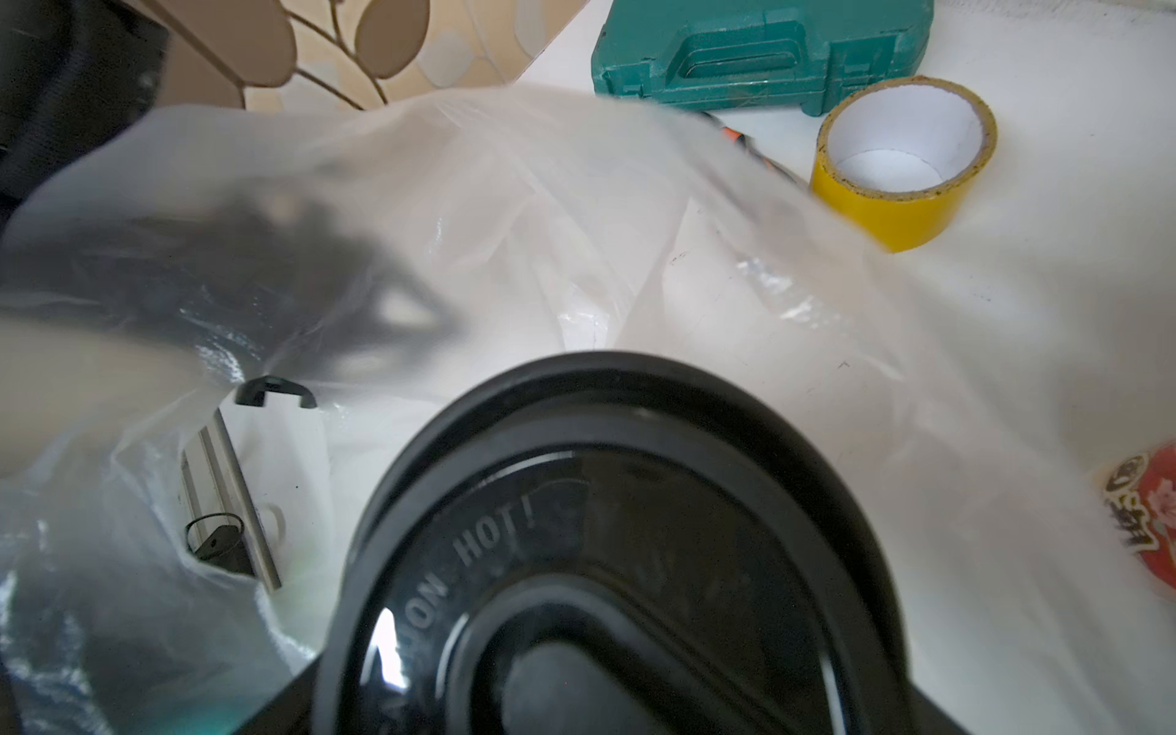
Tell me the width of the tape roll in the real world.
8.9 cm
